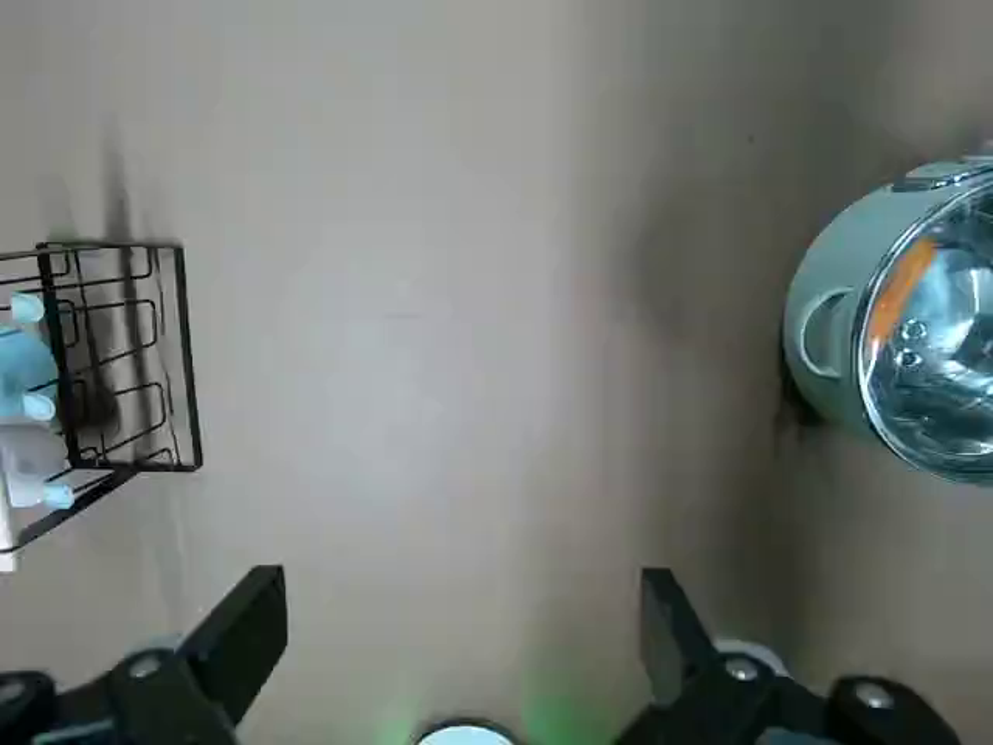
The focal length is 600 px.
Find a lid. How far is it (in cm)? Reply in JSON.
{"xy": [925, 329], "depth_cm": 54.5}
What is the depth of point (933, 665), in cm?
67.1
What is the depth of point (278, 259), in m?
0.574
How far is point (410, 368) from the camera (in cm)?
59.8
